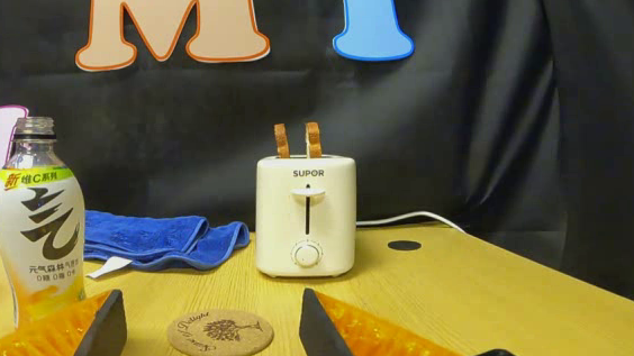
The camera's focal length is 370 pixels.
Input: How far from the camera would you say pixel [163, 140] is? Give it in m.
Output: 0.71 meters
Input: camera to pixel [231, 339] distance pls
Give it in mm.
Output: 327 millimeters
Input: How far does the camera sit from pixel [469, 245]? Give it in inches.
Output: 26 inches
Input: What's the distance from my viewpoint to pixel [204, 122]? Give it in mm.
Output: 719 millimeters
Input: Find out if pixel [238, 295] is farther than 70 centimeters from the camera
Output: no
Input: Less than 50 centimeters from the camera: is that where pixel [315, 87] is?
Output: no
